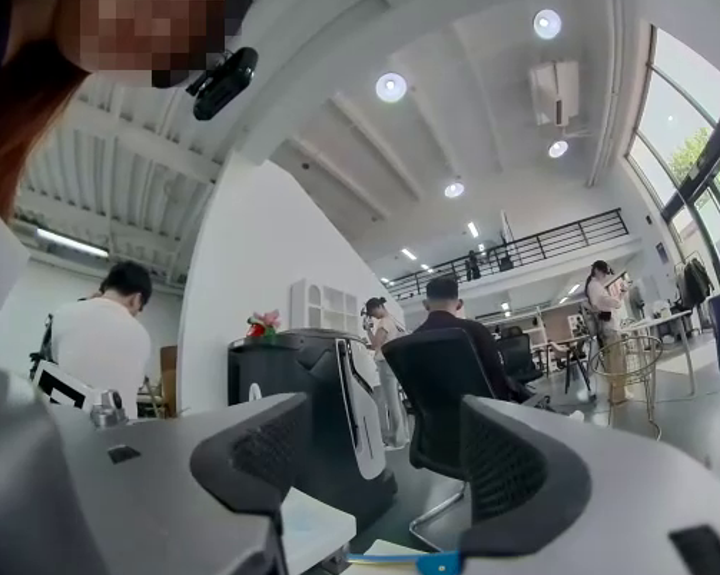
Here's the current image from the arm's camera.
Taking depth into account, the spot at pixel (530, 215) and the spot at pixel (405, 140) are 4.06 meters apart.
The spot at pixel (294, 218) lies at a distance from the spot at pixel (279, 97) of about 1.90 meters.
The real-world distance between the spot at pixel (457, 213) and the spot at pixel (235, 210) is approximately 6.38 meters.
